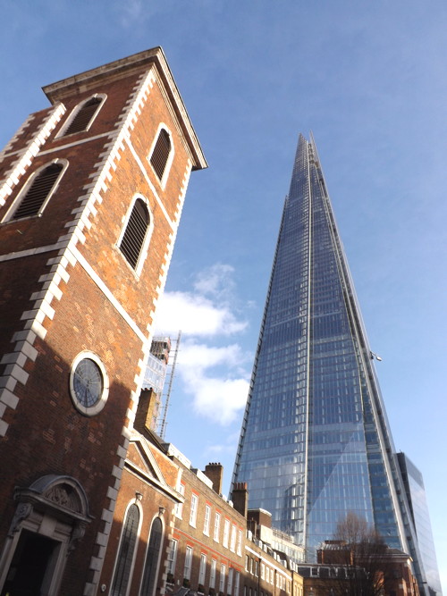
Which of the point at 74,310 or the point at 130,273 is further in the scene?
the point at 130,273

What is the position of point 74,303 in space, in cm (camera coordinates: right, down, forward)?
(-441, 16, 1361)

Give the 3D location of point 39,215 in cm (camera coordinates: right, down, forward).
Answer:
(-621, -278, 1552)

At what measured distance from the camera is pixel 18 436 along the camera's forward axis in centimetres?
1087

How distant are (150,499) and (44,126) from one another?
56.6 feet

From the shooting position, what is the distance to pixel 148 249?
18.8 meters

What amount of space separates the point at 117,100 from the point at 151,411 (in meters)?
16.7

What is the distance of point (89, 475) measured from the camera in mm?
13305

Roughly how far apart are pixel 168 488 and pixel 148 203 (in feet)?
43.0

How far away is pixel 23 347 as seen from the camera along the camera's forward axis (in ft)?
37.7

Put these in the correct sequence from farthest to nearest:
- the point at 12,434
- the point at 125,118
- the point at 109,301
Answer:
the point at 125,118
the point at 109,301
the point at 12,434

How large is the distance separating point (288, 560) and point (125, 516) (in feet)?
152

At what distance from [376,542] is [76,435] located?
43.4 metres

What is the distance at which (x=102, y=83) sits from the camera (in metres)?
22.9

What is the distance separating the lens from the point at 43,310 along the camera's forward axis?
1230 cm

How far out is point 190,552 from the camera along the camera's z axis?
2769 centimetres

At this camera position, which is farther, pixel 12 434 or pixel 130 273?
pixel 130 273

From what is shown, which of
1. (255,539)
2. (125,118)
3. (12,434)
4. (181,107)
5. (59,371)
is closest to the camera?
(12,434)

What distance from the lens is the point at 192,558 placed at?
27.9 meters

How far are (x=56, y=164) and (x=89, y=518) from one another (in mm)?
12858

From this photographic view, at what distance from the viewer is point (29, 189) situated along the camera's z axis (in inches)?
685

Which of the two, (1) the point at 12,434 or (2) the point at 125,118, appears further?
(2) the point at 125,118

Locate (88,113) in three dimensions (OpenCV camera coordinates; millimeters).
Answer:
(-6195, -8479, 21141)
